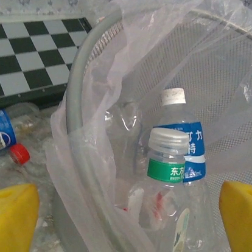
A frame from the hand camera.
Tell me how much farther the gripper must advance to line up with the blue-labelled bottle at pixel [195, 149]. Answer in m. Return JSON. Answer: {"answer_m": 0.162}
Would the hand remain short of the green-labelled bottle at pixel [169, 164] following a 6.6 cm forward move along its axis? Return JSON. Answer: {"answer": true}
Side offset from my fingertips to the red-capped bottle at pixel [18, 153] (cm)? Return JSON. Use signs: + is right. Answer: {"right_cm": -15.2}
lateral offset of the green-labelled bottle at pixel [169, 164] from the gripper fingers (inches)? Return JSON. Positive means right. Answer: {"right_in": 1.6}
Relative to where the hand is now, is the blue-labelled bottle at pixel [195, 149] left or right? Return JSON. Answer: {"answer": "right"}
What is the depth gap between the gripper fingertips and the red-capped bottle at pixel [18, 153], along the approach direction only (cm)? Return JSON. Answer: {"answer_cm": 20.1}
